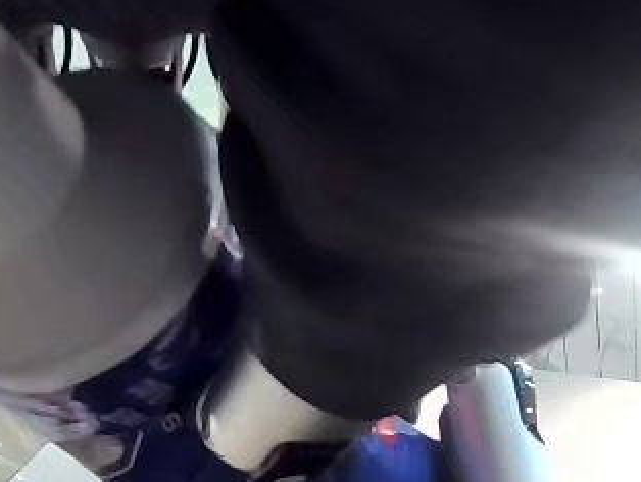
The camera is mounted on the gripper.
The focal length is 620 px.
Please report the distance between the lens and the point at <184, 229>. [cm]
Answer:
~8.9 centimeters
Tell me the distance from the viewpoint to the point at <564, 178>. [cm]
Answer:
~6.2 centimeters
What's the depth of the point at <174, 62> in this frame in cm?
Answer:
~9.9 centimeters
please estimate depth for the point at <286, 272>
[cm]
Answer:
~7.6 centimeters
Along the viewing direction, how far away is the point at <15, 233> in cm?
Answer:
~7.8 centimeters
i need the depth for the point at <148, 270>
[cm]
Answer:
~8.6 centimeters
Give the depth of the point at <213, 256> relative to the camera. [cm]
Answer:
~9.1 centimeters
